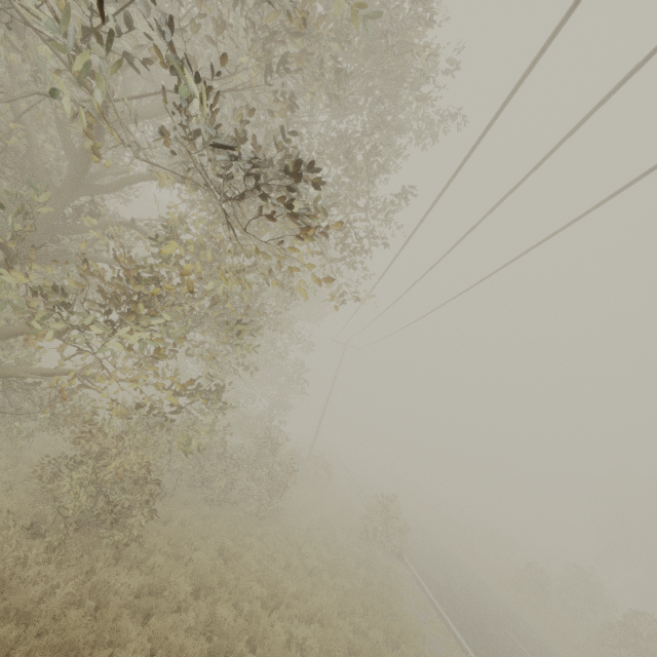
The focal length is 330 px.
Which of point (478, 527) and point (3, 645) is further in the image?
point (478, 527)

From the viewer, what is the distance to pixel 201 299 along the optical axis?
554cm

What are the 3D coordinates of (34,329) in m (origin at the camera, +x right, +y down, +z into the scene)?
(-3.86, 0.01, 4.32)

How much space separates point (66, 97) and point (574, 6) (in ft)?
17.9

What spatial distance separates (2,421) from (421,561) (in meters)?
21.0

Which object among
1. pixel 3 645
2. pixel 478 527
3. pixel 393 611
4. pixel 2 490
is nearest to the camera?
pixel 3 645

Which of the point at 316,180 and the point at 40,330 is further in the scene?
the point at 40,330

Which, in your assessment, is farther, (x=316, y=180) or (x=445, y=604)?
(x=445, y=604)

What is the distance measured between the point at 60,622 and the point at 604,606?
113ft

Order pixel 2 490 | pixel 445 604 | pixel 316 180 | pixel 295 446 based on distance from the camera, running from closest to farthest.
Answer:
pixel 316 180
pixel 2 490
pixel 445 604
pixel 295 446

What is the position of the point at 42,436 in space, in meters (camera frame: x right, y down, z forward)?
(-10.63, 4.03, 12.21)

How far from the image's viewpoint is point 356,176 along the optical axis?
24.2 feet

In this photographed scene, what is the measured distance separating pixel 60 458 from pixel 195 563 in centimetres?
448

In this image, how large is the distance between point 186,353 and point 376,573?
41.4 feet

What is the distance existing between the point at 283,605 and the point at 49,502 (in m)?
6.96

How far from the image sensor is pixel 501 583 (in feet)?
78.3

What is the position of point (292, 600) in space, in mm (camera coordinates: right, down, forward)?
(-1063, 7917, 9578)

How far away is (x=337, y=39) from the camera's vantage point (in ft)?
19.5

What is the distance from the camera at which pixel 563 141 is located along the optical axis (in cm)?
554

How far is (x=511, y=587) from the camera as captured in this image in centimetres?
2334
